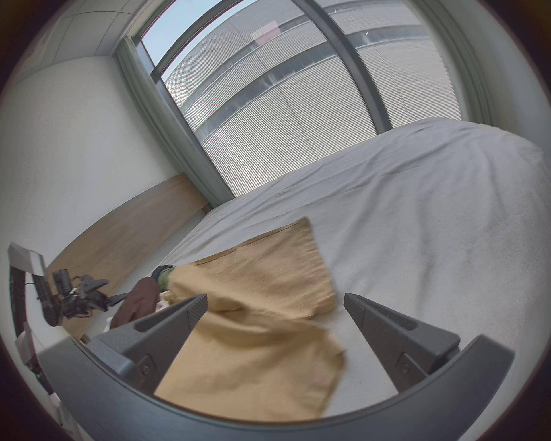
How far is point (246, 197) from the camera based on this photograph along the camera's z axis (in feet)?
3.46

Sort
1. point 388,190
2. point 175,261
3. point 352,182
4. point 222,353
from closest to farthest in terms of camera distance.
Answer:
point 222,353
point 388,190
point 352,182
point 175,261

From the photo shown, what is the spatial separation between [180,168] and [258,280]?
4.737 feet

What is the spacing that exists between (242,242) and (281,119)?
1017 mm

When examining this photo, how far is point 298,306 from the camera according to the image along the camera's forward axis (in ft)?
0.52

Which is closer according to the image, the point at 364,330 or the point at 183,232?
the point at 364,330

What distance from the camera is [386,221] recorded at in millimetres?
214

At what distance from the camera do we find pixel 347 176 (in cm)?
44.7

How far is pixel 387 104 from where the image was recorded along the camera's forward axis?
0.67m

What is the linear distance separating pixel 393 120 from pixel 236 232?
3.845 ft

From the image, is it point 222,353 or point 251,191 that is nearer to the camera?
point 222,353

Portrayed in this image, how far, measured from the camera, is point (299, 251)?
0.27m

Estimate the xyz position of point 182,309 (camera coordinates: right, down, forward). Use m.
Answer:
(-0.048, 0.046, 0.063)

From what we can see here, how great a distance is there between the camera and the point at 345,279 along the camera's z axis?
0.18 metres

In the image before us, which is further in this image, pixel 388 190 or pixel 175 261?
pixel 175 261

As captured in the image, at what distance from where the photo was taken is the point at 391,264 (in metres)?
0.15

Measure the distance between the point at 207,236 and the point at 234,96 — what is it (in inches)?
43.20

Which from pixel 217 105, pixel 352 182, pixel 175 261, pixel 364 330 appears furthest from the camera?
pixel 217 105

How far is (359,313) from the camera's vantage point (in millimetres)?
71

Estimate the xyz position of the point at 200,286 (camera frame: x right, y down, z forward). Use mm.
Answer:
(-139, 124, 247)

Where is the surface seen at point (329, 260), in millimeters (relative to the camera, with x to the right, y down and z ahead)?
(85, 62, 218)

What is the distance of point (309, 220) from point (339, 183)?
18.7cm

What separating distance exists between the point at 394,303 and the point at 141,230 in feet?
4.11
